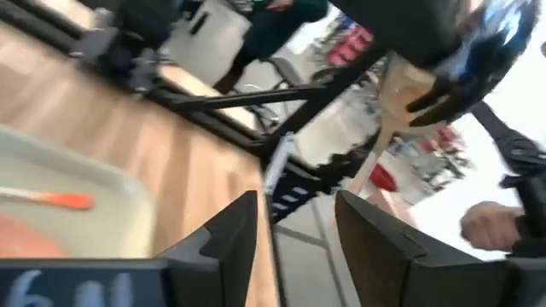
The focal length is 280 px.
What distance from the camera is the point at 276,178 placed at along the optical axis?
25.67 inches

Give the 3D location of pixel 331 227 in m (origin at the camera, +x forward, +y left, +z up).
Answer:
(2.539, -0.517, -0.655)

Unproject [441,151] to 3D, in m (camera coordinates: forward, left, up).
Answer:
(3.831, -2.322, 0.065)

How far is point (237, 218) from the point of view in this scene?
78mm

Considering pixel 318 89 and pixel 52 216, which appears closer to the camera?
pixel 52 216

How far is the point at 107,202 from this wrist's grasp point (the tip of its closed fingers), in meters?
0.343

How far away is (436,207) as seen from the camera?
324.8 centimetres

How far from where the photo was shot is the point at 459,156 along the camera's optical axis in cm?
363.1

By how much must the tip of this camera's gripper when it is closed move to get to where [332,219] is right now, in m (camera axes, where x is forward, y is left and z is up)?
(2.531, -0.535, -0.589)

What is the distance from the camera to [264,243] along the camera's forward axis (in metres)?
0.524

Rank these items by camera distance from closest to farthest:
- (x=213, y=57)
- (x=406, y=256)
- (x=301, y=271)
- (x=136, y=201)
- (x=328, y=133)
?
1. (x=406, y=256)
2. (x=136, y=201)
3. (x=301, y=271)
4. (x=213, y=57)
5. (x=328, y=133)

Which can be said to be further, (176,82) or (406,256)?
(176,82)

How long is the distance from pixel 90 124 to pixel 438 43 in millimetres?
458

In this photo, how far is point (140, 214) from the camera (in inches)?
14.69

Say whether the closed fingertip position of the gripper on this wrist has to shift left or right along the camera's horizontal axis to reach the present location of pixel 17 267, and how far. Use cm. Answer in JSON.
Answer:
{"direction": "left", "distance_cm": 4.2}

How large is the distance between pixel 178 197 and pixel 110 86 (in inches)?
9.59

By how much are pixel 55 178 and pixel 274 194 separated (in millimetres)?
537

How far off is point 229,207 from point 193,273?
4.6cm

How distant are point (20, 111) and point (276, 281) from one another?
1.491 ft

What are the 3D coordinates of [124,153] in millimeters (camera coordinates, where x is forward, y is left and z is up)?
(430, 235, 3)

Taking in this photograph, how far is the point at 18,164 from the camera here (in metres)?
0.316

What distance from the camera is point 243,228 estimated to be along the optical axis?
0.075 m

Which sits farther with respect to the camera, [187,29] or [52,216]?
[187,29]

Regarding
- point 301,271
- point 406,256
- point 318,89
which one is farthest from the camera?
point 301,271

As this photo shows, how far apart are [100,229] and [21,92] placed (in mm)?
224

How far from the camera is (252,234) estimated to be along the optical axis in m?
0.089

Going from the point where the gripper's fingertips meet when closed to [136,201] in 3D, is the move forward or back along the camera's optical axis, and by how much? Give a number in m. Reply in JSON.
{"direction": "forward", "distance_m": 0.270}
